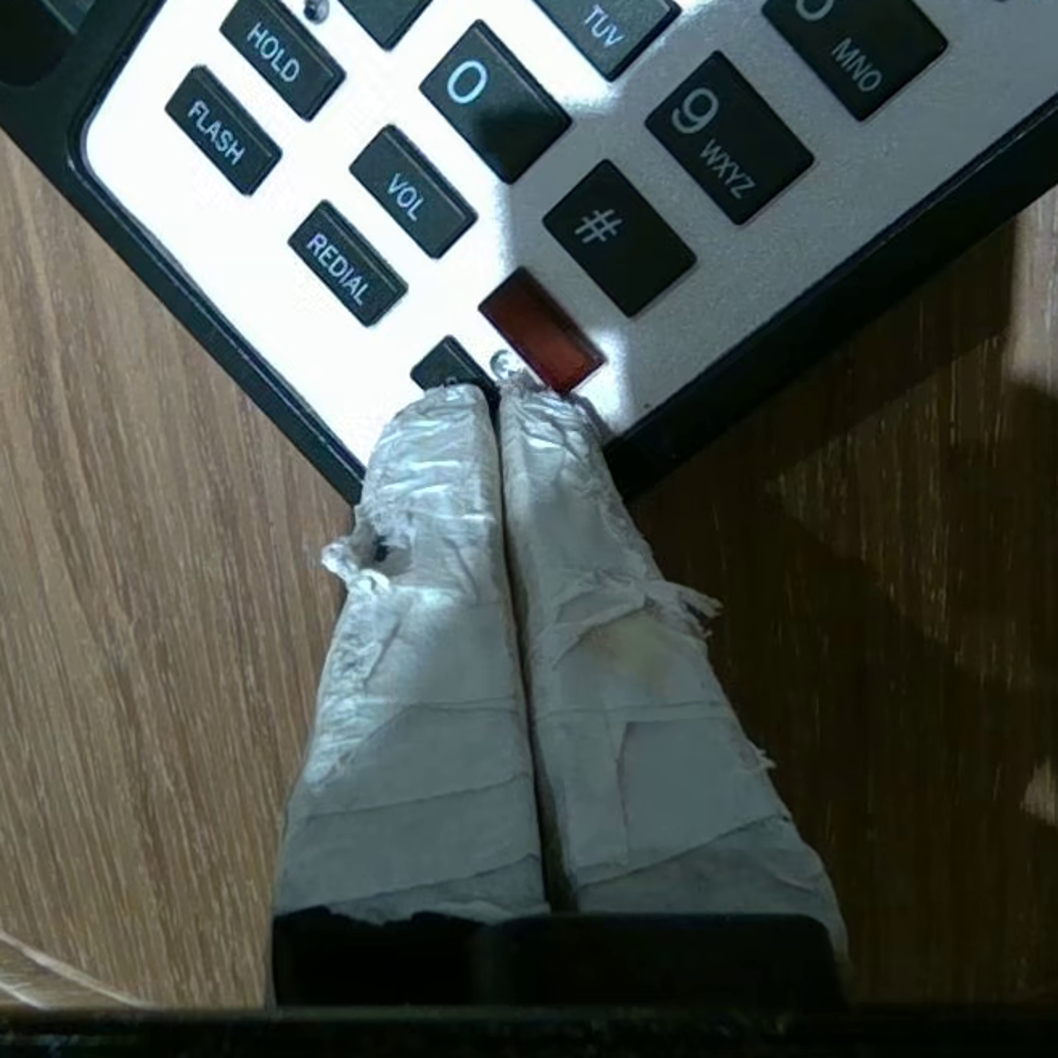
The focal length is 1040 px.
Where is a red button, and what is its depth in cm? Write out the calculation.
Pixel: (542, 332)
Edges: (500, 286), (584, 380)
Apparent size = √((584 - 500)² + (380 - 286)²) = 126 px
Physical size ≈ 1.5 cm
Depth = focal length · physical size / apparent size = 1040 · 1.5 / 126 = 12.4 cm
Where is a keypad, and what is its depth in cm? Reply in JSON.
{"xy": [592, 94], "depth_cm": 10.8}
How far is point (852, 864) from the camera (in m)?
0.17
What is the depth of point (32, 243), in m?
0.18
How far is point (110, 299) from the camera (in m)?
0.17
